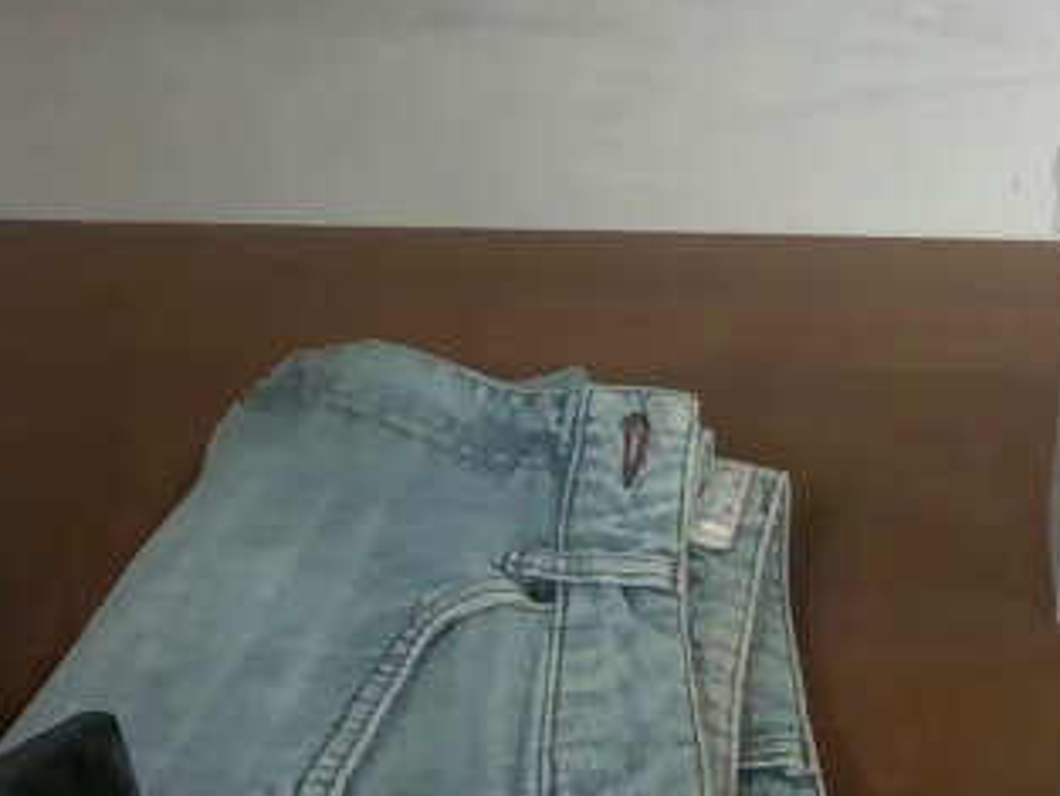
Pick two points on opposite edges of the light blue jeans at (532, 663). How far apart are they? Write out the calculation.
Physical span ≈ 19.5 cm
Edge pixels: (70, 658), (794, 666)
Span in the image = √((794 − 70)² + (666 − 658)²) = 724 px
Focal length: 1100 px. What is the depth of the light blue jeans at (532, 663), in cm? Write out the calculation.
Depth = focal length × physical span ÷ span in the image = 1100 × 19.5 ÷ 724 = 29.6 cm
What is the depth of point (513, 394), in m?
0.383
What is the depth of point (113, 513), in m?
0.408
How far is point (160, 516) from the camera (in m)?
0.407
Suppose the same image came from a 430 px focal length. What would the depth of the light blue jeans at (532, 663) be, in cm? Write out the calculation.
Depth = focal length × physical span ÷ span in the image = 430 × 19.5 ÷ 724 = 11.6 cm
